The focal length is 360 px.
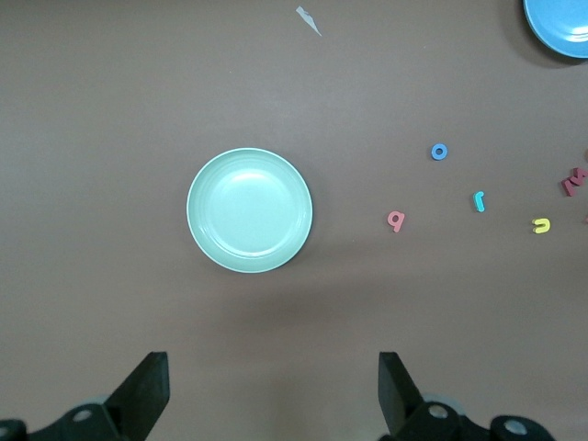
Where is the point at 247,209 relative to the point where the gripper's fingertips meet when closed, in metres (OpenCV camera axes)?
(-0.070, -0.087, 0.415)

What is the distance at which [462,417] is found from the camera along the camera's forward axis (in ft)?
0.340

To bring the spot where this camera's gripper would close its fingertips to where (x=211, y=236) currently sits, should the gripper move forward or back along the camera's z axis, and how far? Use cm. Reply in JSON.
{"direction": "forward", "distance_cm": 41.5}

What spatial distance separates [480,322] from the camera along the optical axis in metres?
0.608

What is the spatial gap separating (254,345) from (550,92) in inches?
24.89

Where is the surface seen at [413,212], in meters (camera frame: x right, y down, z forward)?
(0.191, -0.019, 0.581)

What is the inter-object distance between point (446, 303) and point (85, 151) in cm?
64.8

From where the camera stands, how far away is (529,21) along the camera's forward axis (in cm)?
51.9

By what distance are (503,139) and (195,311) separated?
0.582 meters

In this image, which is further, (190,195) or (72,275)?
(72,275)

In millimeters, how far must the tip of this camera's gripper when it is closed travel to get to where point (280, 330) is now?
466

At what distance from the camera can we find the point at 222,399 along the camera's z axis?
63.6 cm

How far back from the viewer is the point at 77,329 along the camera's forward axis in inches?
24.37

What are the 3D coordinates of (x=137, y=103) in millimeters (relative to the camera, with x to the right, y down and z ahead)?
(-253, -192, 560)

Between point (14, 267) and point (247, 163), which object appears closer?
point (247, 163)

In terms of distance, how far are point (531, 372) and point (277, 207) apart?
20.90 inches

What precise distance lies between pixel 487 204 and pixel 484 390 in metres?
0.331

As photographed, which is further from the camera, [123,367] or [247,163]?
[123,367]

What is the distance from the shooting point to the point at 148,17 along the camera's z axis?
21.27 inches

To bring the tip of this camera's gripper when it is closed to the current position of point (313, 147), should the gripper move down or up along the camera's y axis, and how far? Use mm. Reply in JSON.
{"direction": "up", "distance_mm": 185}

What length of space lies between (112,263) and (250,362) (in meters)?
0.292

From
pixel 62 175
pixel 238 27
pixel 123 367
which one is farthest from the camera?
pixel 123 367

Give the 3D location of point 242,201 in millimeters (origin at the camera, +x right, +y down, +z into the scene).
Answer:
(-89, -37, 577)

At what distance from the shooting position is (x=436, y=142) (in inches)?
22.22

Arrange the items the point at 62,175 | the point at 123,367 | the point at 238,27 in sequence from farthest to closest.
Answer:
the point at 123,367
the point at 62,175
the point at 238,27

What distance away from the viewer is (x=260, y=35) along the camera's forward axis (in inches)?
21.35

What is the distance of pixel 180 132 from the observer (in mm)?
566
